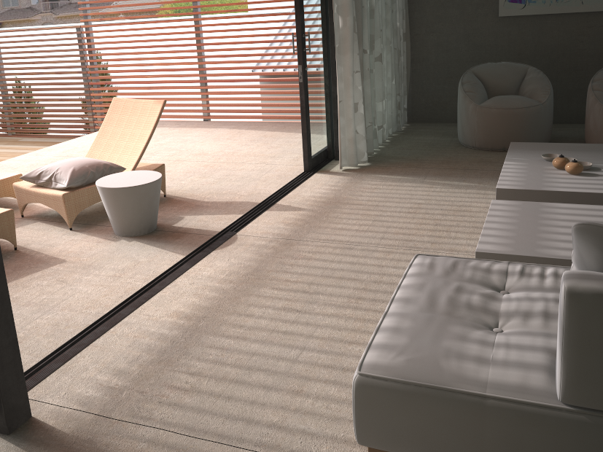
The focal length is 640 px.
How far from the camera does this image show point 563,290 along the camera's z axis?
1.78 meters

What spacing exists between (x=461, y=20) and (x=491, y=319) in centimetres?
585

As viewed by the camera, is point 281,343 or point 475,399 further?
point 281,343

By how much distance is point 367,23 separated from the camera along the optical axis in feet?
19.6

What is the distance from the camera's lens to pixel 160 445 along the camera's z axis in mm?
2396

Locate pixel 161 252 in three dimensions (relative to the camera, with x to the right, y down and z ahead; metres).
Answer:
(-0.93, 0.18, 4.28)

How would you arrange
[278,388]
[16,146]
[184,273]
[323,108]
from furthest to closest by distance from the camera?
1. [16,146]
2. [323,108]
3. [184,273]
4. [278,388]

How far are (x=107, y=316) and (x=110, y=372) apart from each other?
0.60 metres

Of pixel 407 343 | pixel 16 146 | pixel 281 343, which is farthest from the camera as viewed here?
pixel 16 146

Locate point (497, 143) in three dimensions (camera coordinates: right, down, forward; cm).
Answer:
(190, -81, 628)

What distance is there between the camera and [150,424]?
8.24ft

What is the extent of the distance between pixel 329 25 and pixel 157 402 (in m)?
4.26

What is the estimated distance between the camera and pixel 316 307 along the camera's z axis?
3.37 m

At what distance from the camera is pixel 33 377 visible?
2.86m

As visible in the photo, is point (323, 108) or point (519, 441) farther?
point (323, 108)

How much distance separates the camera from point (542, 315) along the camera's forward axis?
2327mm

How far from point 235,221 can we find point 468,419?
2994 mm

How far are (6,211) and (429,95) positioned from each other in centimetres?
521

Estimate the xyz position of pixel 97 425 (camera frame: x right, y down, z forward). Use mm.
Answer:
(-787, 765, 2522)

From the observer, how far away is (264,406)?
259cm

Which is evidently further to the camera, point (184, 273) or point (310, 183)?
point (310, 183)

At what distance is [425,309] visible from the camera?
7.94ft

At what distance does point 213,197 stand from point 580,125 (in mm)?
4385
